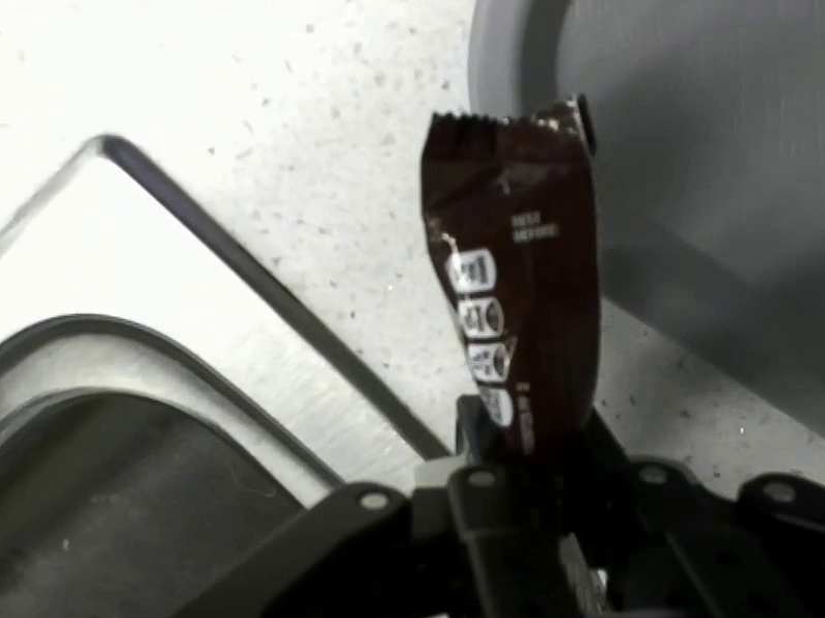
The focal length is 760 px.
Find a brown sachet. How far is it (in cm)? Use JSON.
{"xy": [507, 167], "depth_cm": 12.0}
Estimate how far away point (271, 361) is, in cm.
21.6
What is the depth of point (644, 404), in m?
0.211
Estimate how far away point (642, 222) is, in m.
0.188
